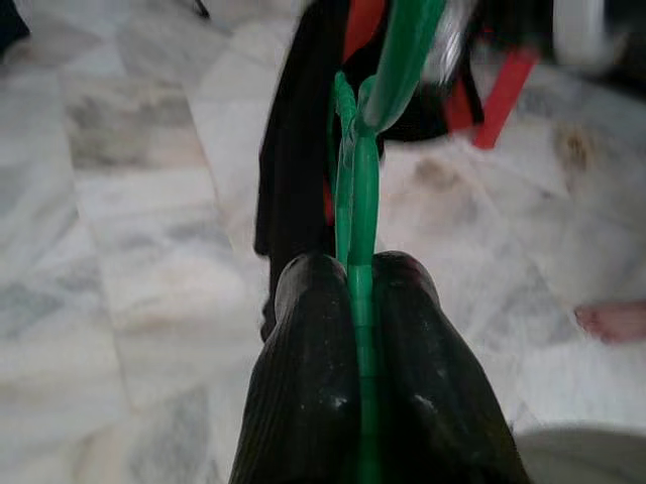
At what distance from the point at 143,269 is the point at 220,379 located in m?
0.289

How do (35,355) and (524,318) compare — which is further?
(524,318)

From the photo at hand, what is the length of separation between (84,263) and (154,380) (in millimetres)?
302

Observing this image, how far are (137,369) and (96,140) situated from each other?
586 millimetres

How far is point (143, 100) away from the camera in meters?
1.087

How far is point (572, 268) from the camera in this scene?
3.192 ft

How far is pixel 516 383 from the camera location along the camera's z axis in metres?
0.837

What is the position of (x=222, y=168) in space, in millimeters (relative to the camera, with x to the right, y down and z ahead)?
(-257, -178, 1002)

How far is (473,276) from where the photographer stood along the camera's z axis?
3.109 ft

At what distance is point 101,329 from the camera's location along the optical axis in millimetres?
816

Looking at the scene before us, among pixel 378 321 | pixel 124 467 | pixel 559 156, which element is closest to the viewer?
pixel 378 321

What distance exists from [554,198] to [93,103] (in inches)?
48.73

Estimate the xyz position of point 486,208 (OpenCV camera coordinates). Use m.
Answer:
(0.402, -0.085, 1.045)

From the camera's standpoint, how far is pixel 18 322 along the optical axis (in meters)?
0.814

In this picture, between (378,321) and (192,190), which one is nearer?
(378,321)

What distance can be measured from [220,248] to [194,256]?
0.058 meters

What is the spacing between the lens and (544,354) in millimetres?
870

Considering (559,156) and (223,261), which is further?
(559,156)

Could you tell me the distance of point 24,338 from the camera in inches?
31.60

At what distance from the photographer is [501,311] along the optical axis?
0.911 m

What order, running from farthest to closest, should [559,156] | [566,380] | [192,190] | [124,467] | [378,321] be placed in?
[559,156]
[192,190]
[566,380]
[124,467]
[378,321]

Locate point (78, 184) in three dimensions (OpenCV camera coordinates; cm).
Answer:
(-58.3, -13.5, 95.3)

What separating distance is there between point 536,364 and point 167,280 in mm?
797
